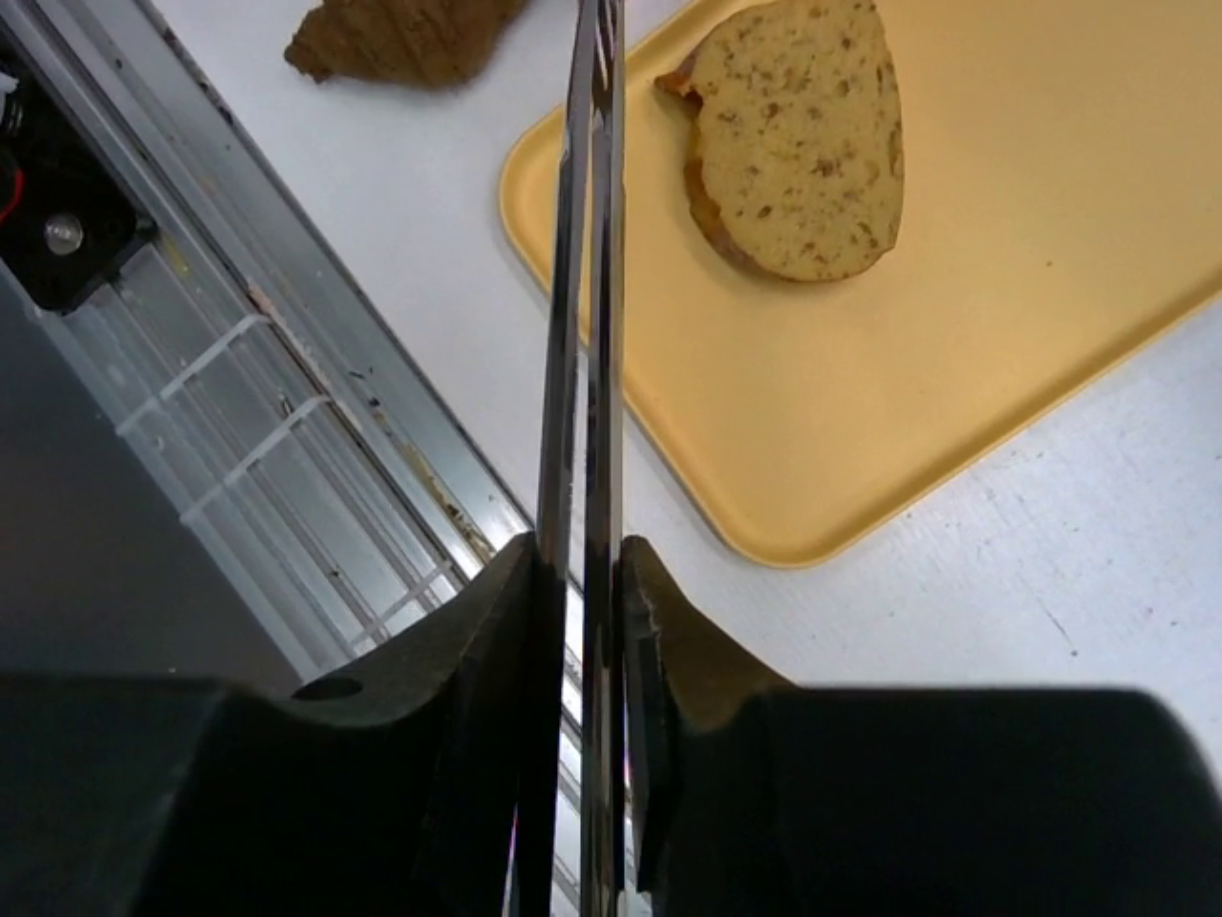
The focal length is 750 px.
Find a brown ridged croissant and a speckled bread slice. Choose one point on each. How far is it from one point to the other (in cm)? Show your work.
Brown ridged croissant: pixel (413, 42), depth ≈ 31.7 cm
Speckled bread slice: pixel (795, 153), depth ≈ 29.3 cm
Difference in the image plane ≈ 16.7 cm
Depth difference = 31.7 − 29.3 = 2.4 cm
Straight-line distance = √(difference in the image plane² + depth difference²) = √(16.7² + 2.4²) = 16.9 cm
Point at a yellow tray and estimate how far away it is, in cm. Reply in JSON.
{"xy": [808, 409], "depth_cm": 32.1}
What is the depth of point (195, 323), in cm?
35.8
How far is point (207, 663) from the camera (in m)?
0.365
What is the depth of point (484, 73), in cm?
33.2
